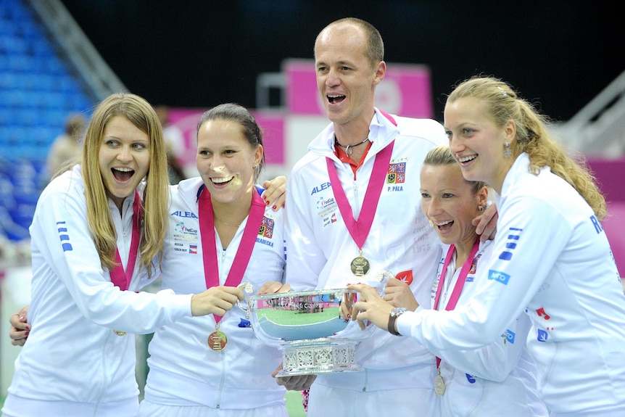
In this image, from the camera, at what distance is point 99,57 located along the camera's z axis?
29422mm

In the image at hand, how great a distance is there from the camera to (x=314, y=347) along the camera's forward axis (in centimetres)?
610

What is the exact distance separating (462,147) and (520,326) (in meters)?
0.71

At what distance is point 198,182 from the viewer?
713cm

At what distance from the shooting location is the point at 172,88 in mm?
30578

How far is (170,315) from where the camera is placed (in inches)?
243

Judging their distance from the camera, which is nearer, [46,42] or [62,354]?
[62,354]

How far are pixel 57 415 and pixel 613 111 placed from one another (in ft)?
85.7

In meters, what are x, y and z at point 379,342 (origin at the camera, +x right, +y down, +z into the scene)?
(0.28, 0.56, 6.54)

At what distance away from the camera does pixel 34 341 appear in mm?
6457

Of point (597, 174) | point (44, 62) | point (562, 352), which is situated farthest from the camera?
point (44, 62)

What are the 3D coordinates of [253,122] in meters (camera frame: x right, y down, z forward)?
(-0.27, -0.38, 7.04)

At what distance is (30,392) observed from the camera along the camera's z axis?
20.7 feet

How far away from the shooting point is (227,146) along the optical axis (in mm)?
6766

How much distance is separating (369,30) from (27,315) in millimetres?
2002

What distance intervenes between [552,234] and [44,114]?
2330 centimetres

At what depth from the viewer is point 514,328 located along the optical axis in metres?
5.76

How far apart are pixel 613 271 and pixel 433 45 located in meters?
28.8

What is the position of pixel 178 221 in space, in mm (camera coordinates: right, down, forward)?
(-593, 58, 6914)

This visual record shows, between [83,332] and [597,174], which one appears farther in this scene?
[597,174]

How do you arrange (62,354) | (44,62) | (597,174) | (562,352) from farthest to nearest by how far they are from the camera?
(44,62) > (597,174) > (62,354) > (562,352)

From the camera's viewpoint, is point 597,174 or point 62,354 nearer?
point 62,354

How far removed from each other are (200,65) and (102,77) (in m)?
3.16
